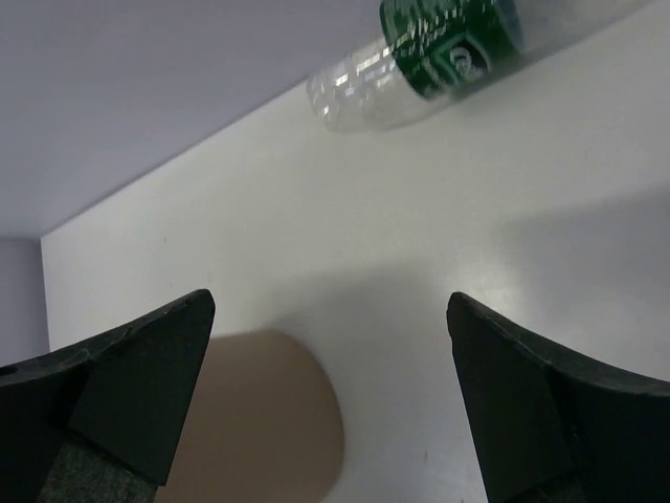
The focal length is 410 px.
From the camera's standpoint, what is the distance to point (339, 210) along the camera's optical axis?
1.062 ft

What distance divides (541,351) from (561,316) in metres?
0.156

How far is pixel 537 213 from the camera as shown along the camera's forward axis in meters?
0.232

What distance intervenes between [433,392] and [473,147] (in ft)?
0.531

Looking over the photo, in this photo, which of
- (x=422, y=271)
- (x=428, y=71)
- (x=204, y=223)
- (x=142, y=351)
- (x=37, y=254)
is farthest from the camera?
(x=37, y=254)

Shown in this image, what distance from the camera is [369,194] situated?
306mm

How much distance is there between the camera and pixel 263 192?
383 mm

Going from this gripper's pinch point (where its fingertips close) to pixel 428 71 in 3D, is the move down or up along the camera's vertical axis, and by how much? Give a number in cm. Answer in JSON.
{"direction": "up", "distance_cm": 11.6}

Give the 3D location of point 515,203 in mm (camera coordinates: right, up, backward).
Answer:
(100, 26, -239)

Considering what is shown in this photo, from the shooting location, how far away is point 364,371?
0.311 metres

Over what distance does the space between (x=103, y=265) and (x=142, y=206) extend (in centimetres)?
15.1

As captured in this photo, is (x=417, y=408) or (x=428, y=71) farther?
(x=417, y=408)

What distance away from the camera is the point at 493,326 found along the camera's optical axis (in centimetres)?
10.7

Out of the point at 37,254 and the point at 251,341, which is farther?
the point at 37,254

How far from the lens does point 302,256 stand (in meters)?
0.351

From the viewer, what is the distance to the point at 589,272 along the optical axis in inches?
8.50

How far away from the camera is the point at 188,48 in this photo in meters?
0.285

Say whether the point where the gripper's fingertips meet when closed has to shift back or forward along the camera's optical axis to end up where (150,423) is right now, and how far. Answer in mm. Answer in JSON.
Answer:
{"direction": "back", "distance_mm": 45}

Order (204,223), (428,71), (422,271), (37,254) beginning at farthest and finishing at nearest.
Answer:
(37,254), (204,223), (422,271), (428,71)

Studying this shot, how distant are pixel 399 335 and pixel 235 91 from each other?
24.5 cm

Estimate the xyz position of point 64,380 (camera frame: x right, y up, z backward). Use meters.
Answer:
(-0.050, -0.024, -0.073)

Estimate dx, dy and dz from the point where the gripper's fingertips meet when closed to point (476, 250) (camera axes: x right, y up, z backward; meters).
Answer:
(0.088, 0.018, -0.106)

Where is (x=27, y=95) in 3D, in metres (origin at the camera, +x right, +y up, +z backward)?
(-0.247, 0.119, -0.317)

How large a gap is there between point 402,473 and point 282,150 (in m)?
0.276

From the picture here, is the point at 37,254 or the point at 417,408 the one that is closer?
the point at 417,408

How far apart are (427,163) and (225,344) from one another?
20.2 centimetres

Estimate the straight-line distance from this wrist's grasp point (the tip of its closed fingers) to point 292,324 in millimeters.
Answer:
219
